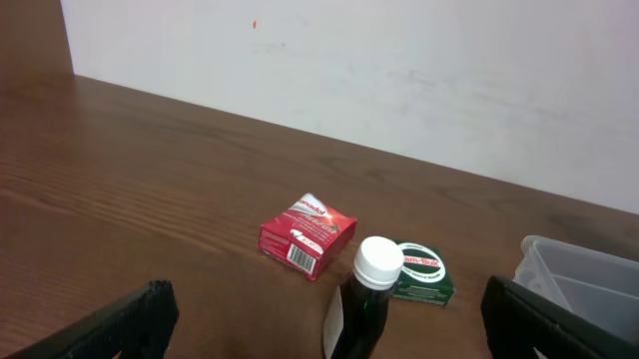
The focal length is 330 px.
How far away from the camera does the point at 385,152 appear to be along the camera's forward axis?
2.035ft

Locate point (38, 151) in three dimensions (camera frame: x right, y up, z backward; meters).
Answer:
(-0.356, 0.037, -0.402)

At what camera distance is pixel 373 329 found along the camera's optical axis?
0.716ft

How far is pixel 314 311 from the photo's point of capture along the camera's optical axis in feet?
0.958

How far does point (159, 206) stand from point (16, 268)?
0.128 meters

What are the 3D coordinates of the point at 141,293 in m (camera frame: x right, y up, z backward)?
(-0.046, -0.029, -0.081)

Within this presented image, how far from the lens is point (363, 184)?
0.498 metres

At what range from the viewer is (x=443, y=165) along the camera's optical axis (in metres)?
0.617

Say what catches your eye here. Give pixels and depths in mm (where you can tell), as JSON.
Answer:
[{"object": "clear container", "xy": [578, 269]}, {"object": "green packet", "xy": [424, 274], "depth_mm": 323}, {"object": "white-capped dark bottle", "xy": [361, 305], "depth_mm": 212}, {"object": "brown table", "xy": [150, 199], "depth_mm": 370}, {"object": "red box", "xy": [307, 234], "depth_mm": 318}]

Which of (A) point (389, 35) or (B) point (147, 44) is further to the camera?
(B) point (147, 44)

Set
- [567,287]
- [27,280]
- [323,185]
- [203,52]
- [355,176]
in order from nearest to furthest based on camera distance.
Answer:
[27,280], [567,287], [323,185], [355,176], [203,52]

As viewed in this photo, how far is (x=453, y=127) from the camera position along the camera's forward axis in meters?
0.578

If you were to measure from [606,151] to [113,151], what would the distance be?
79.0 centimetres

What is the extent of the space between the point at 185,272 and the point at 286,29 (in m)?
0.419

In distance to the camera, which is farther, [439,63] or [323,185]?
[439,63]

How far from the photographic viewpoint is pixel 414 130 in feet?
1.940

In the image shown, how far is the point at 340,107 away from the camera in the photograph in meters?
0.590

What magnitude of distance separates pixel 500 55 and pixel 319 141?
1.070 feet
